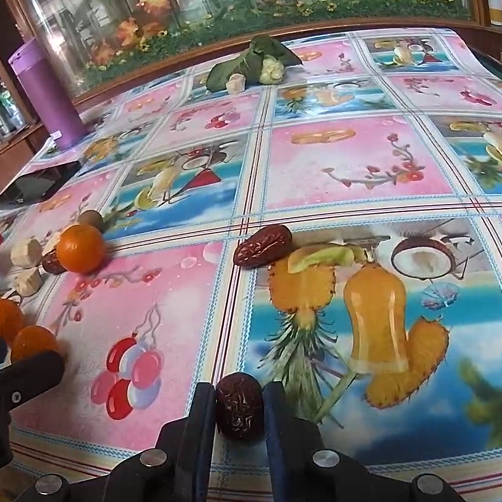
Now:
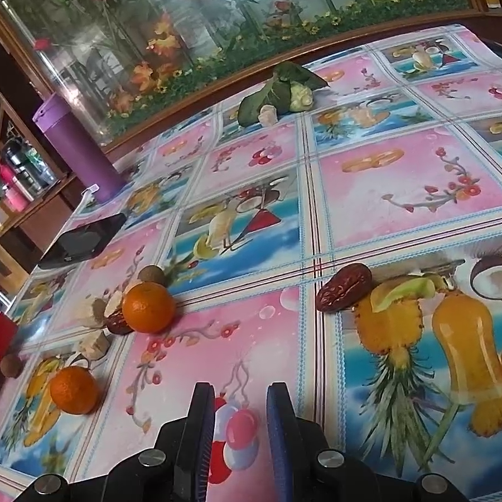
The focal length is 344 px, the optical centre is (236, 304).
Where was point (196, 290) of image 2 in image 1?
[128, 237]
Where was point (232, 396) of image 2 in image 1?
[143, 337]
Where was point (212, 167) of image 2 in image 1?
[170, 126]
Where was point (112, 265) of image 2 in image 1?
[58, 209]
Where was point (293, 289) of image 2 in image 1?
[217, 244]
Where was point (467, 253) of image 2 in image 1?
[394, 231]
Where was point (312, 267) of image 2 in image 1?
[239, 225]
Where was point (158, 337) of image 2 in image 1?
[86, 278]
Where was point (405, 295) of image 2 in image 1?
[322, 261]
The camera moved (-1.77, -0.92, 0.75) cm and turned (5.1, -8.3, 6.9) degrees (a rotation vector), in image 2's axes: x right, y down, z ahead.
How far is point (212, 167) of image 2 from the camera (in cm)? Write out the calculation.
In image 1: (170, 126)
Lens distortion: too large to triangulate
Estimated depth ≈ 40.3 cm
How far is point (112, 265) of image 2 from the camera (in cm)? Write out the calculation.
In image 1: (58, 209)
Lens distortion: too large to triangulate
Estimated depth ≈ 34.9 cm
